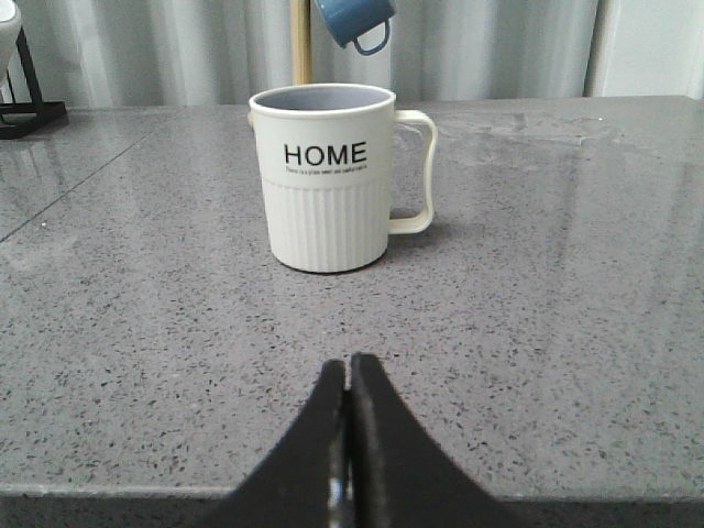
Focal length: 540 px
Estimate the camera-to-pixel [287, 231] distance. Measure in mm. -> Roughly 314mm.
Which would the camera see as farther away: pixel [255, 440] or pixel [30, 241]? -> Pixel [30, 241].
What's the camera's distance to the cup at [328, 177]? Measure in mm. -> Roughly 291mm.
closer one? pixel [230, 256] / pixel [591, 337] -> Pixel [591, 337].
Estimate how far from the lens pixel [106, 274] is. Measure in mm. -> Roughly 327mm.
